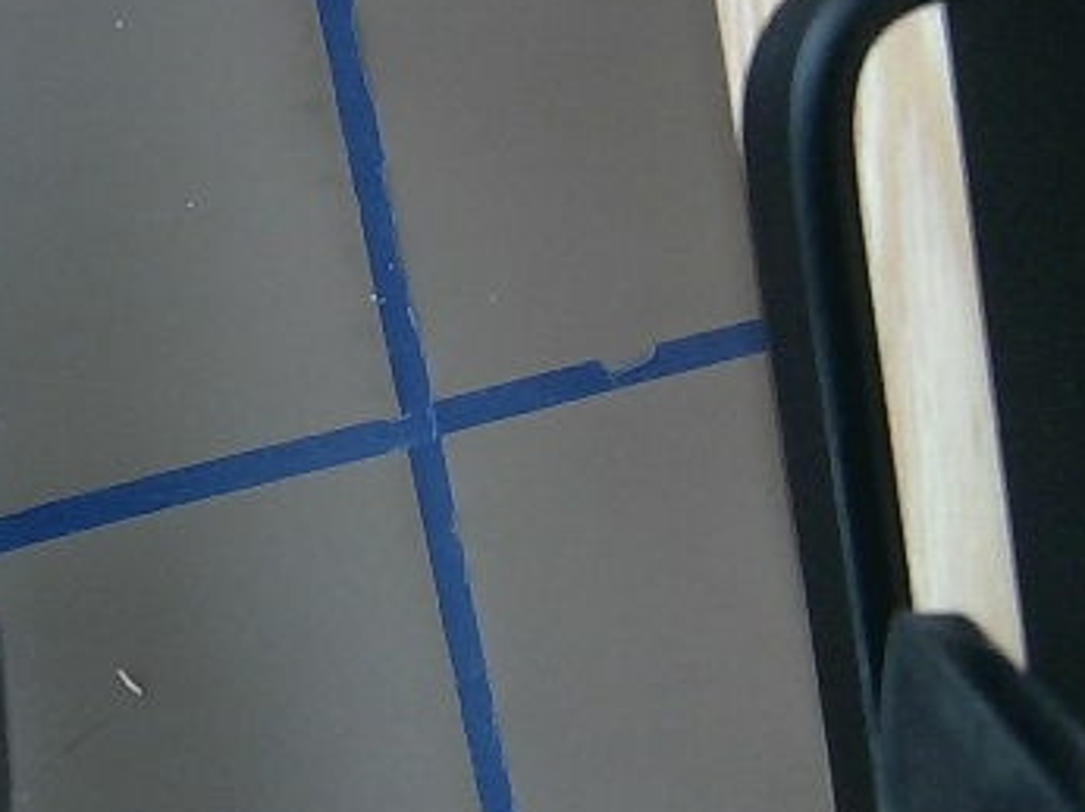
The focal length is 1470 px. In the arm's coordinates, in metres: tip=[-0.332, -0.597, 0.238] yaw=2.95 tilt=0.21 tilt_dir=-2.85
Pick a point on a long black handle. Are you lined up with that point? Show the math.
Long black handle: pixel (820, 496)
Spot straight below the gripper: (233, 352)
Error right in the picture ≈ 0.047 m
Error up in the picture ≈ 0.014 m, after correcting for the viewing angle (in raw pixels, the point is below the landing spot)
Picture right, in the arm's axes = (cos(yaw), sin(yaw)) = (cos(2.95), sin(2.95)) = (-0.982, 0.190)
Picture up, in the arm's axes = (-sin(yaw), cos(yaw)) = (-0.190, -0.982)
Move = error right × picture right + error up × picture up = 0.047 × (-0.982, 0.190) + 0.014 × (-0.190, -0.982) = (-0.049, -0.005) m
New position = tip + move = (-0.332, -0.597) + (-0.049, -0.005) = (-0.381, -0.602) m
Distance to move = √((-0.049)² + (-0.005)²) = 0.049 m
Lined up (within 0.02 m)? 0.049 ≥ 0.02, so no
